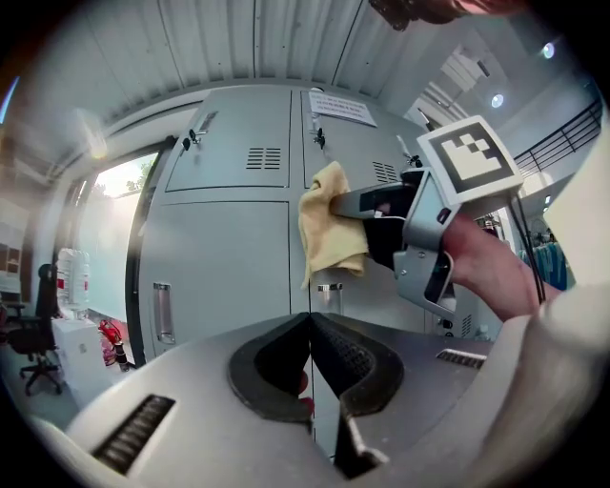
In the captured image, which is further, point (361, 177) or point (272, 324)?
point (361, 177)

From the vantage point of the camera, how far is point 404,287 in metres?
0.109

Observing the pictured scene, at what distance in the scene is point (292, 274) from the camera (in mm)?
223

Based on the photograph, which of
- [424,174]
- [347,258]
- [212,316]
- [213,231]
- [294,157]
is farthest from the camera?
[294,157]

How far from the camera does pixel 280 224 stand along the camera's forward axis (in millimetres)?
238

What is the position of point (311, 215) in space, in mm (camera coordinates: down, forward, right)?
(-35, 177, 6)

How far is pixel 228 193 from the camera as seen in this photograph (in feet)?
0.770

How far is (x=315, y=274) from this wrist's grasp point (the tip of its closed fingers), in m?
0.119

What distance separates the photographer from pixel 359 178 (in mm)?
290

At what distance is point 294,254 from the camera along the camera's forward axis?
231mm

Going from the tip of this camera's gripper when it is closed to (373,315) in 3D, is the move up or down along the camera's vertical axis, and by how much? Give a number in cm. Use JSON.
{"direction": "down", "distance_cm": 7.5}

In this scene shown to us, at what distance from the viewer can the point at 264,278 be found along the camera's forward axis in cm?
21.5

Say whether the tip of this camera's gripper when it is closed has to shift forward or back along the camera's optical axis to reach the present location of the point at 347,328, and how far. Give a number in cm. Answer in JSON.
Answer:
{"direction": "back", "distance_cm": 3.1}

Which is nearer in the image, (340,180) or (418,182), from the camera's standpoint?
(418,182)

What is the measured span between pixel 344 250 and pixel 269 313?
147 mm

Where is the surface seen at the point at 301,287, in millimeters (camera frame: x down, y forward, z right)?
(69, 221, -7)

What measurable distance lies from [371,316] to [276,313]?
164mm

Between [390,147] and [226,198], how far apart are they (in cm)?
45.8

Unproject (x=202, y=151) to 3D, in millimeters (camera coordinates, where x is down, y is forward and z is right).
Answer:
(-206, 247, -230)

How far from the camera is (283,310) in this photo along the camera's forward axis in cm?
20.9

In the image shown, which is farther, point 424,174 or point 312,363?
point 312,363

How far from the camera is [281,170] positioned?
26.3 centimetres

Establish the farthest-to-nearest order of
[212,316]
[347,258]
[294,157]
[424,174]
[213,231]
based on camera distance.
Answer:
[294,157]
[213,231]
[212,316]
[347,258]
[424,174]

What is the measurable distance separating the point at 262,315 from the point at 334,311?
0.114m

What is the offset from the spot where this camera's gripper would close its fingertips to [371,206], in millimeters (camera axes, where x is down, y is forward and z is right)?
(-90, 22, 56)

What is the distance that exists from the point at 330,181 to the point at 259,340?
0.550 ft

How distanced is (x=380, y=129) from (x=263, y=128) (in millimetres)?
365
